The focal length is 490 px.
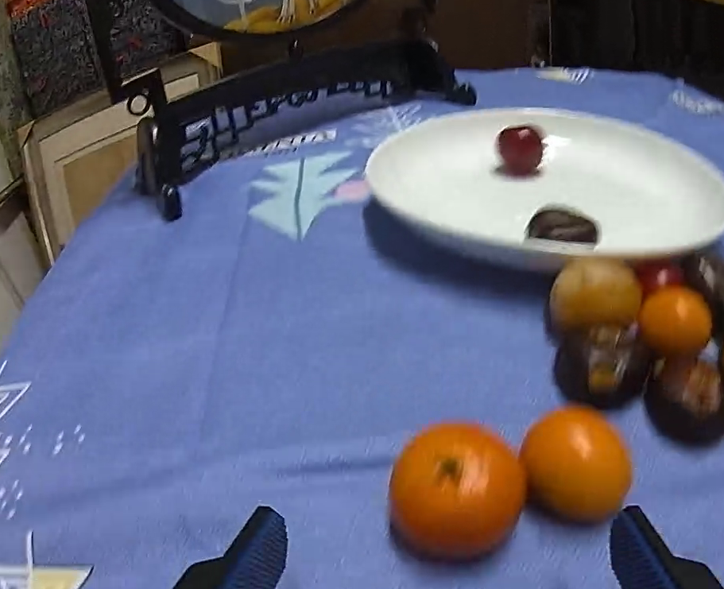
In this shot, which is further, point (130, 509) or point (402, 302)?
point (402, 302)

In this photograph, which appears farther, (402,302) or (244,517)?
(402,302)

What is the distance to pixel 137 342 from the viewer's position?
274 millimetres

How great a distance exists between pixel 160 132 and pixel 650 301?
17.49 inches

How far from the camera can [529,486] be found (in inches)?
6.20

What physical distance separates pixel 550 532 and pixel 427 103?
56.8cm

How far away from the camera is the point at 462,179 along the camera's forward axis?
36.5 cm

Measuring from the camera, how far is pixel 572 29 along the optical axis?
3.556 ft

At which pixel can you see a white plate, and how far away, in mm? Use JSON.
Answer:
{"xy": [661, 199], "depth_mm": 313}

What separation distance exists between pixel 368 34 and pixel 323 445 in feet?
4.10

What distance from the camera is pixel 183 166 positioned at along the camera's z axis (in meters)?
0.49

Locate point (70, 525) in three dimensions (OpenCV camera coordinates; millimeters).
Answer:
(-136, 92, 172)

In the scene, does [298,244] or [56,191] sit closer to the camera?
[298,244]

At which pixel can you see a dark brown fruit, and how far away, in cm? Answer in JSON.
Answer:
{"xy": [562, 226], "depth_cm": 24.6}

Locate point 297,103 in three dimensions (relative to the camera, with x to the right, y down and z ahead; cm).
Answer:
(-7.9, -22.0, 53.1)

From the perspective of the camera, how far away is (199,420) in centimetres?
21.3

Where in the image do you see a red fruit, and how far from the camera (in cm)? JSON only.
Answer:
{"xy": [520, 149], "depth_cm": 34.8}

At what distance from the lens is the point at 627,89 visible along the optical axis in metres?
0.61

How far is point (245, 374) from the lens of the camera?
0.769 feet

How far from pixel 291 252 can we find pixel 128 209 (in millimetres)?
257
